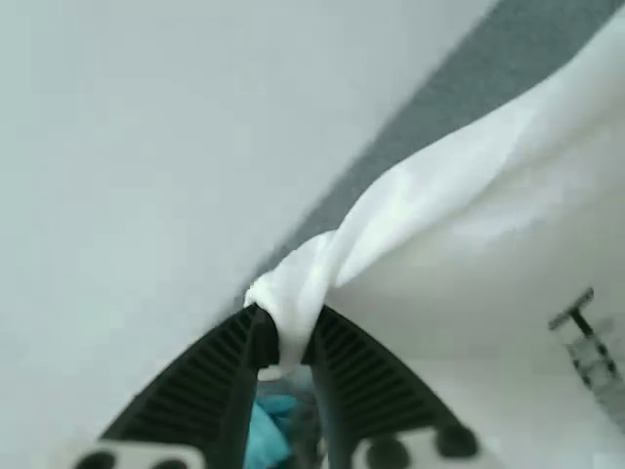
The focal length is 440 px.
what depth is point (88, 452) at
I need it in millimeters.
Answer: 74 mm or so.
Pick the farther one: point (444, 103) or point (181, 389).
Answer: Looks like point (444, 103).
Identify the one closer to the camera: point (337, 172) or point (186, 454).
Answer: Point (186, 454) is the nearer one.
